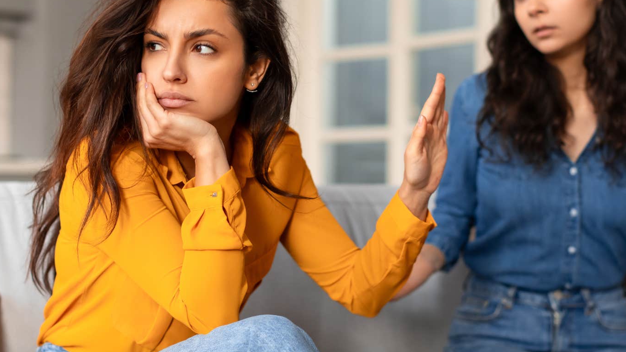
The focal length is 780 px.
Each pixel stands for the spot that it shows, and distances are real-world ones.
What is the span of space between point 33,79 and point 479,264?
10.5ft

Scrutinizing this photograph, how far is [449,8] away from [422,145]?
2.52 metres

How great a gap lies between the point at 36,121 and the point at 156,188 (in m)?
3.25

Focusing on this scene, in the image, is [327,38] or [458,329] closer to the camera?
[458,329]

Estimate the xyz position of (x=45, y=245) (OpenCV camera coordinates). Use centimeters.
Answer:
(-50, 13, 151)

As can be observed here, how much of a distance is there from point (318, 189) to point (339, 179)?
2.08 meters

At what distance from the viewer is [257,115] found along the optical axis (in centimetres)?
136

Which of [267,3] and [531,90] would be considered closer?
[267,3]

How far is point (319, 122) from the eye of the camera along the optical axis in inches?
160

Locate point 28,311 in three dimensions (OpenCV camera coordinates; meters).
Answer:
(-0.53, 0.25, 1.50)

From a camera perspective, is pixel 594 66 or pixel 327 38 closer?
pixel 594 66

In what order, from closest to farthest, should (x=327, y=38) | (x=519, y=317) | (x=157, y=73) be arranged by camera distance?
(x=157, y=73) → (x=519, y=317) → (x=327, y=38)

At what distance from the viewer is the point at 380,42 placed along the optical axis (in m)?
3.89

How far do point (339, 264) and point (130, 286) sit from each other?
1.21ft

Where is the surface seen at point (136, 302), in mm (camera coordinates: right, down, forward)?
(-266, 191, 1199)

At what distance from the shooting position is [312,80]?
13.2 feet

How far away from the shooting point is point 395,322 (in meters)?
1.83

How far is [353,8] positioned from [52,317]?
297cm

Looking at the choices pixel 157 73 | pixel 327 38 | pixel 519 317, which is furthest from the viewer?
pixel 327 38

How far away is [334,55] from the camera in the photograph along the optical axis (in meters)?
3.96

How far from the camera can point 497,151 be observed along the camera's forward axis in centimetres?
165

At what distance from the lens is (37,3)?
163 inches

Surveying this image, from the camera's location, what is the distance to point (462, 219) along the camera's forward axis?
1684 mm
